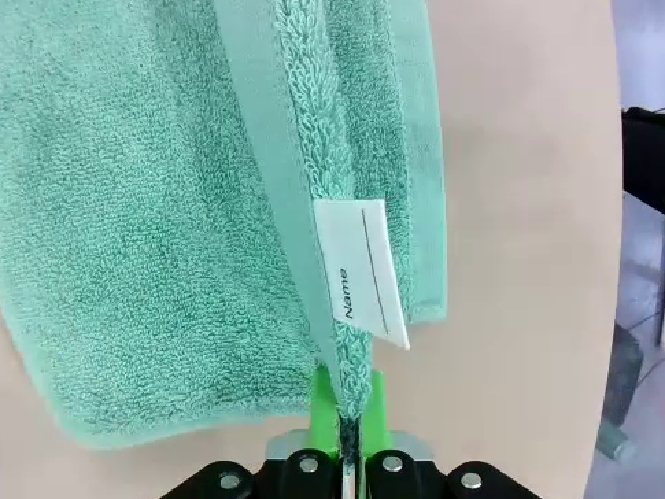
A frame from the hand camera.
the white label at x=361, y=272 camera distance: 5.0 inches
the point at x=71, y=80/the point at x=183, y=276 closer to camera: the point at x=71, y=80
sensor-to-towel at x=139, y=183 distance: 6.5 inches
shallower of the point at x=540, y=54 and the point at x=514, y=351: the point at x=540, y=54
